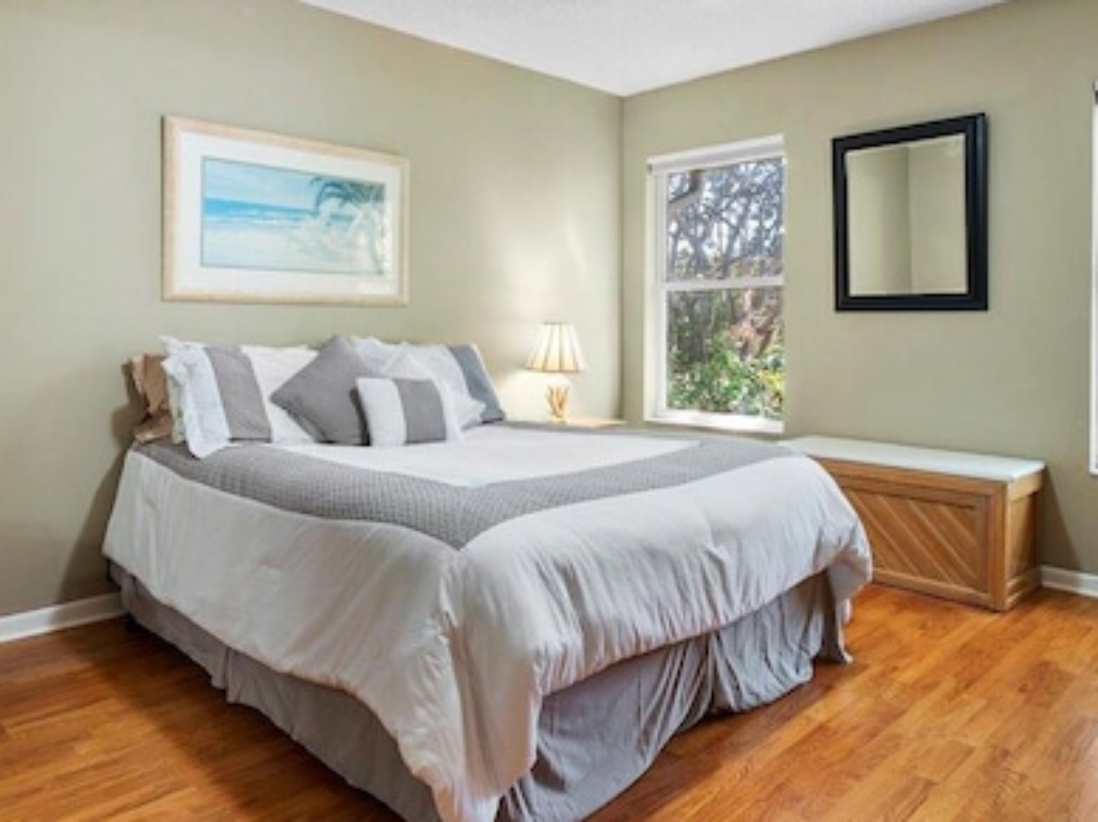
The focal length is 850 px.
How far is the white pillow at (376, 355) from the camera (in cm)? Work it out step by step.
Edges: (350, 343), (404, 343)
Real size ≈ 22.6 cm
Size in pixels = 404 - 350 = 54 px
Depth = focal length * real size / size in pixels = 850 * 22.6 / 54 = 355.7 cm
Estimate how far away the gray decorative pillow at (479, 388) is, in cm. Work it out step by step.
Edges: (460, 343), (496, 422)
Real size ≈ 39.4 cm
Size in pixels = sqrt((496 - 460)^2 + (422 - 343)^2) = 87 px
Depth = focal length * real size / size in pixels = 850 * 39.4 / 87 = 384.9 cm
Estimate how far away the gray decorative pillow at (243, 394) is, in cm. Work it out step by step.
Edges: (226, 346), (253, 442)
Real size ≈ 36.0 cm
Size in pixels = sqrt((253 - 226)^2 + (442 - 346)^2) = 100 px
Depth = focal length * real size / size in pixels = 850 * 36.0 / 100 = 306.0 cm
